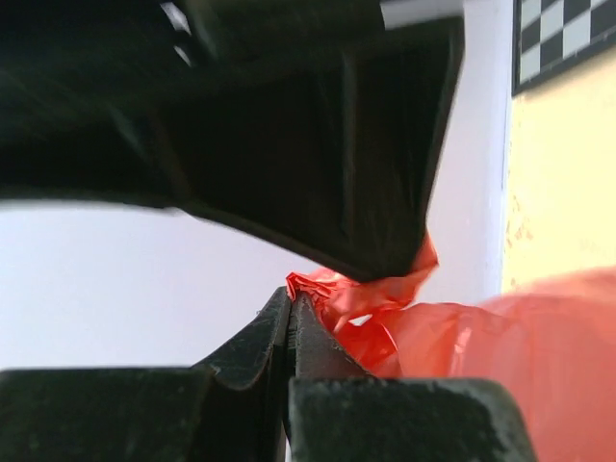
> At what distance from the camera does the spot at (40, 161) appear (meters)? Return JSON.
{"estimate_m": 0.061}
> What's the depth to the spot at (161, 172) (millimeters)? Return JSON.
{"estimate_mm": 69}
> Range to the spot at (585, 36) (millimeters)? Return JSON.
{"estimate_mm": 402}
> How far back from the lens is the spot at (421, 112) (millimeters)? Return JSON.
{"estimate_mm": 85}
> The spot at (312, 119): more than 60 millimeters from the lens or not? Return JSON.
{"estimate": true}
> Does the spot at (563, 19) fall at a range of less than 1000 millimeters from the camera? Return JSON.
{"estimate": true}
